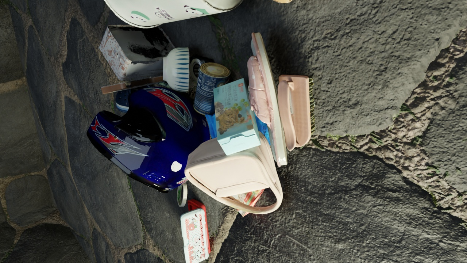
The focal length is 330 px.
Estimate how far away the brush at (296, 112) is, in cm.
65.0
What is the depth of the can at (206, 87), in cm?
81.6
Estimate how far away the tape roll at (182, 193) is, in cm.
111.5
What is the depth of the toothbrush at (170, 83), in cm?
102.3
